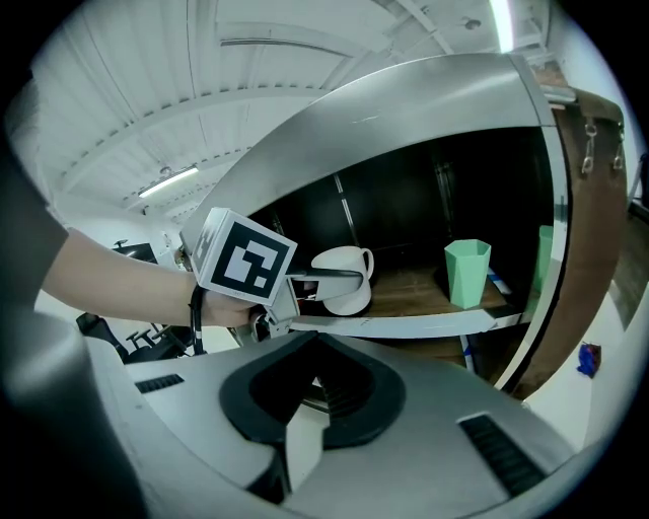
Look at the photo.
> How far apart are the spot at (321, 214) and the spot at (455, 263) in real space, point to point?
Roughly 54.0 cm in a straight line.
> the depth at the green faceted cup at (465, 271)?
Estimated at 16.4 cm.
> which is nearer, the spot at (237, 200) or the spot at (280, 173)
The spot at (280, 173), it seems.
> How far does the spot at (321, 214) lie from the point of view of this shot?
Somewhere near 64.0 cm.
> If I'm looking through this camera, how far away is the spot at (232, 181)?
It's about 18.8 cm away.
